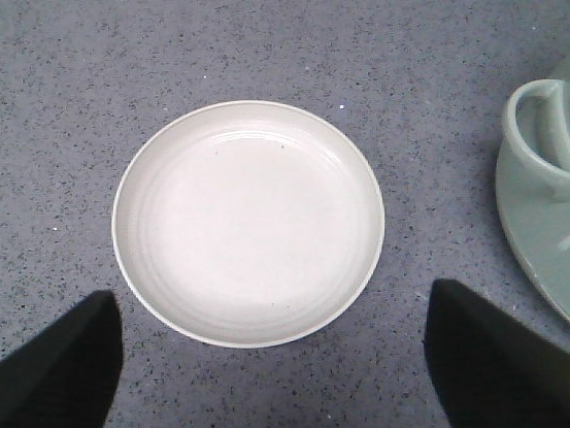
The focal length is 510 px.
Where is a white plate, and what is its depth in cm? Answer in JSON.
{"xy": [248, 218], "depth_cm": 38.5}
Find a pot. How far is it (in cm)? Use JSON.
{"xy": [556, 160], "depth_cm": 29.7}
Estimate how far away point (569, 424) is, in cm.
6.8
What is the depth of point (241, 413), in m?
0.328
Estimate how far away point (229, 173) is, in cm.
40.2
